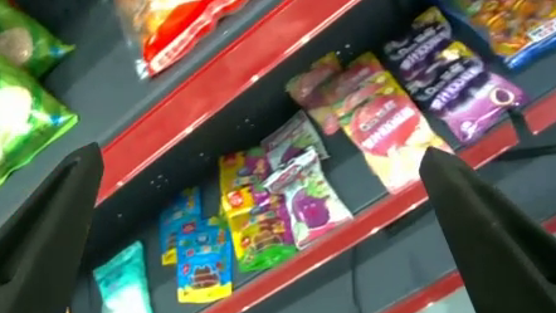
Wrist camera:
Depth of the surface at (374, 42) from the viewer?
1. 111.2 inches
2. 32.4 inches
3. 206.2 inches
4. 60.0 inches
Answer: 2.
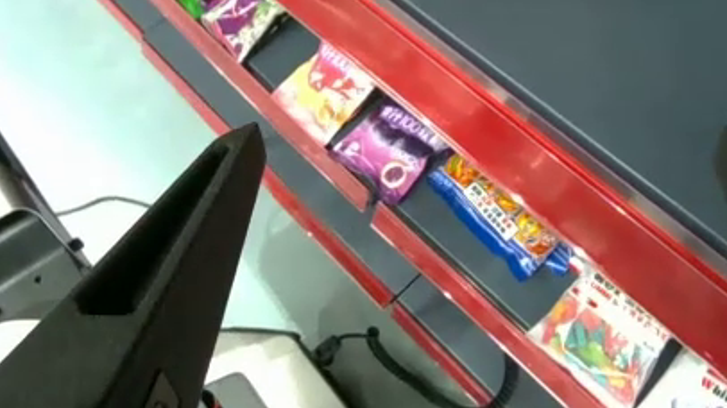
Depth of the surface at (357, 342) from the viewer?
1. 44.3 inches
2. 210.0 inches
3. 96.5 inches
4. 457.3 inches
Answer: 1.
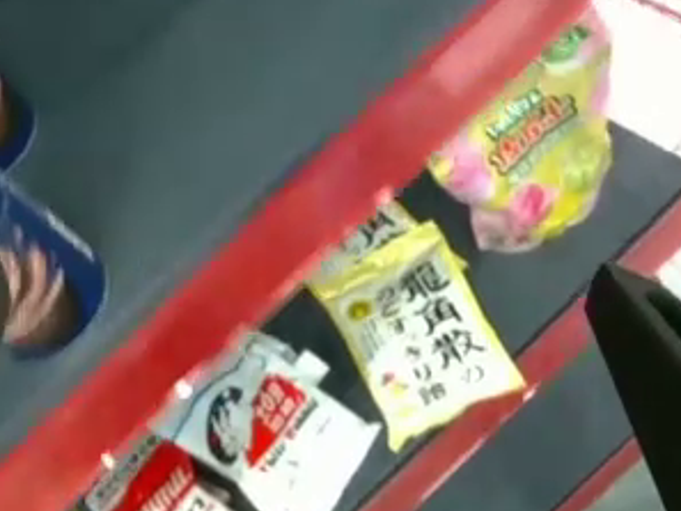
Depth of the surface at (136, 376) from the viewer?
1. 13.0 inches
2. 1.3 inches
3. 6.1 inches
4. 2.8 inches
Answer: 1.
